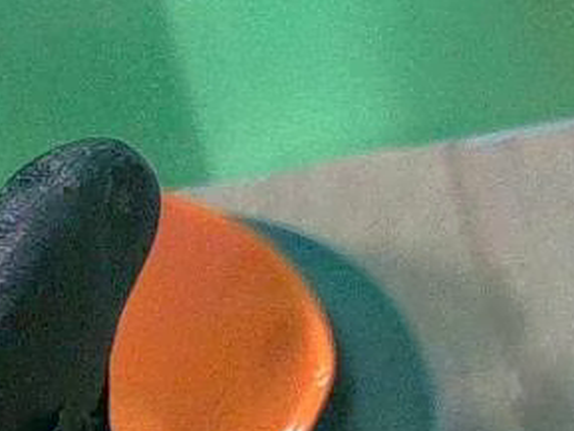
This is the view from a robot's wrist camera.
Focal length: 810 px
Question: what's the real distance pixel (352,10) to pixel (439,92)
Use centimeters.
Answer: Approx. 6.4 centimeters

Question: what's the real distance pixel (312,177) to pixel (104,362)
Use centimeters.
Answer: Approx. 33.3 centimeters

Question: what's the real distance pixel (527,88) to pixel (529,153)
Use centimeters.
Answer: Approx. 3.4 centimeters

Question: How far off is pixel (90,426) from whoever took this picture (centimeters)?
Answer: Approx. 8.5 centimeters

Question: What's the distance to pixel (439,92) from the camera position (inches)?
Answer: Approx. 16.0 inches

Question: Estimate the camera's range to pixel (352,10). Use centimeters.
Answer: Approx. 38.1 centimeters

